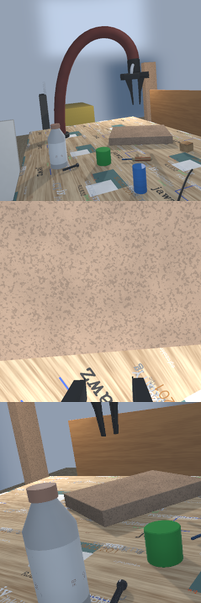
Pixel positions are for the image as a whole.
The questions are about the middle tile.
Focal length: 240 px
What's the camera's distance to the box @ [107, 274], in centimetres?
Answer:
About 23.4 centimetres
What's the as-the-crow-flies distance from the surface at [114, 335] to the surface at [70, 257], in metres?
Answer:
About 0.090 metres
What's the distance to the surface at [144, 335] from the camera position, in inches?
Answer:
About 9.6 inches
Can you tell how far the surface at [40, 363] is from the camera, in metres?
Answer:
About 0.296 metres
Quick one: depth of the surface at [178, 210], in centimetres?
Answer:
About 21.6 centimetres
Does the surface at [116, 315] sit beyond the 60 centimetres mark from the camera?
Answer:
No
